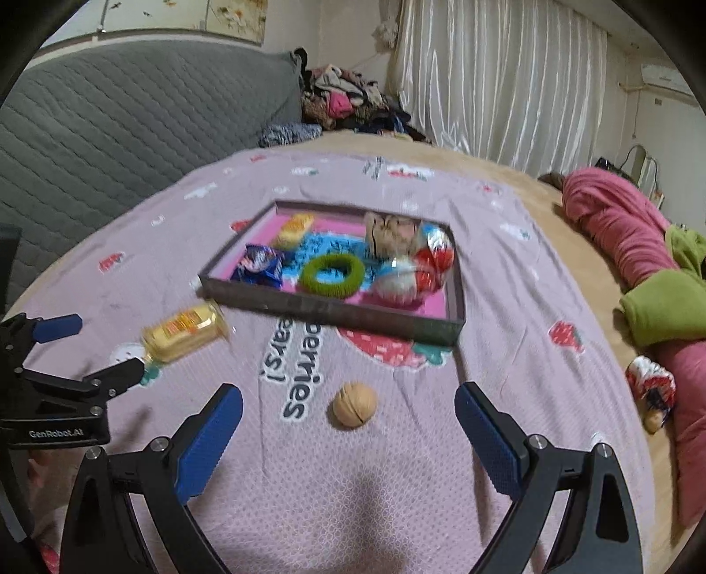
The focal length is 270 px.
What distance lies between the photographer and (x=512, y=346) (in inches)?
10.17

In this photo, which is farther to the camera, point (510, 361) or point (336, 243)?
point (336, 243)

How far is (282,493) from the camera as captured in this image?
147 mm

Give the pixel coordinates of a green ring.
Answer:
[332, 274]

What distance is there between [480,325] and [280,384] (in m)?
0.222

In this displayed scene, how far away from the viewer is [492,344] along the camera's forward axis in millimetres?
262

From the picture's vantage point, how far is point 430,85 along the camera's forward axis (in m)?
1.669

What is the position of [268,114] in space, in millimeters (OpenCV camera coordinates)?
(-414, -974, 1058)

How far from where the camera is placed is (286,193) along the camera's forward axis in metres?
0.517

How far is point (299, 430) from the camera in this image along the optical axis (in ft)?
0.613

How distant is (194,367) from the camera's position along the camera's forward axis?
0.728ft

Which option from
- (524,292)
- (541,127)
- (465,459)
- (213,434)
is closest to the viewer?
(213,434)

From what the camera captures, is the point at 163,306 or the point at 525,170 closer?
the point at 163,306

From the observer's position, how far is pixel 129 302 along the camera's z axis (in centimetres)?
26.6

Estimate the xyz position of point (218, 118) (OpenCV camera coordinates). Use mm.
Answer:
(-515, -741, 766)

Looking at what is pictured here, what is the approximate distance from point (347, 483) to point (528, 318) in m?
0.286

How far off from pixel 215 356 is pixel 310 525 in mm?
174

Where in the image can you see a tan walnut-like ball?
(354, 405)

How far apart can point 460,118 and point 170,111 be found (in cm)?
225.0

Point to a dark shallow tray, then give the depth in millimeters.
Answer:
[336, 311], 272 millimeters
